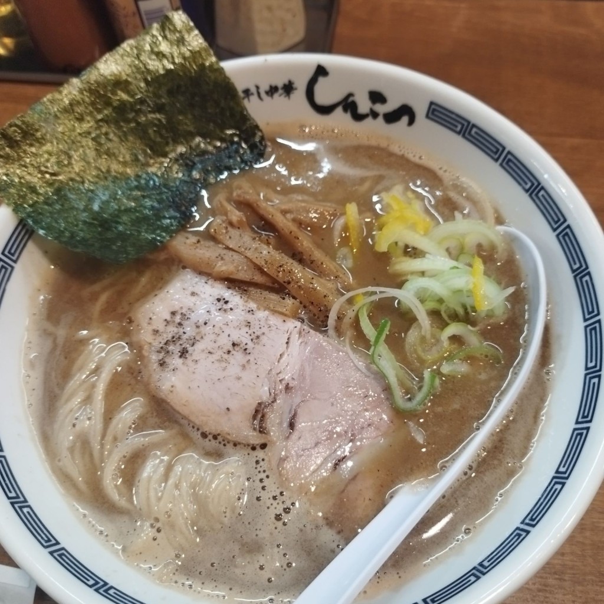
true length of the chashu pork slice at (258, 377): 94 mm
